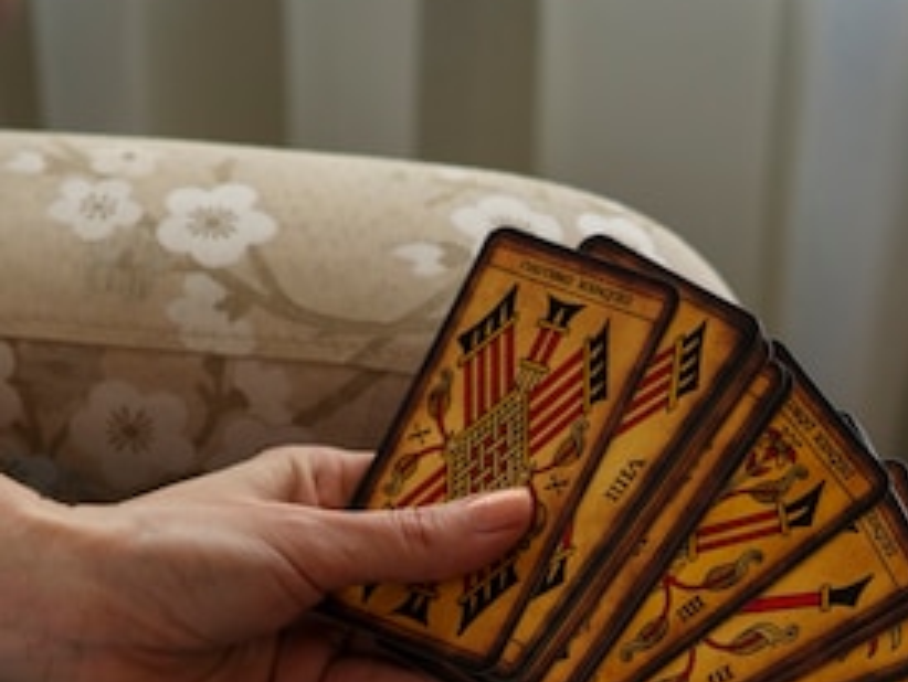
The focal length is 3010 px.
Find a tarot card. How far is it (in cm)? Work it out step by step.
Location: (508, 428)
Edges: (412, 650), (581, 256)
Apparent span = sqrt((581 - 412)**2 + (650 - 256)**2) = 429 px
Actual span ~ 11.0 cm
Distance from the camera = focal length * actual span / apparent span = 3010 * 11.0 / 429 = 77.2 cm
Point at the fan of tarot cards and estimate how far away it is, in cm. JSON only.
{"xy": [697, 594], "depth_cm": 75.0}
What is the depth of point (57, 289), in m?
0.803
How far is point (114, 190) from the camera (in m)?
0.826
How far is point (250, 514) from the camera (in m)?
0.751
